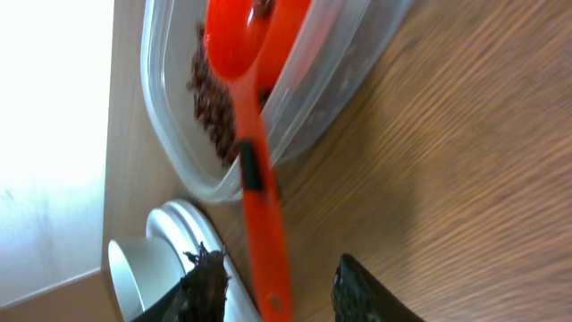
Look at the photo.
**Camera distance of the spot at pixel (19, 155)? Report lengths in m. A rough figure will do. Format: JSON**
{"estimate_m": 0.53}

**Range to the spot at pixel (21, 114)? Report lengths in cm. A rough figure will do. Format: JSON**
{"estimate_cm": 48}

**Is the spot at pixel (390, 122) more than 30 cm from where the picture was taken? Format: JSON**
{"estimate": false}

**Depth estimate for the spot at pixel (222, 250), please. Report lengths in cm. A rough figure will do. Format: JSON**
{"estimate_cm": 29}

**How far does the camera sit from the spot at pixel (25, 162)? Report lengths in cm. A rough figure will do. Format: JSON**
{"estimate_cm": 55}

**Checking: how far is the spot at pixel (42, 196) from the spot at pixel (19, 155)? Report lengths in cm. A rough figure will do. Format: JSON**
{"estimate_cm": 14}

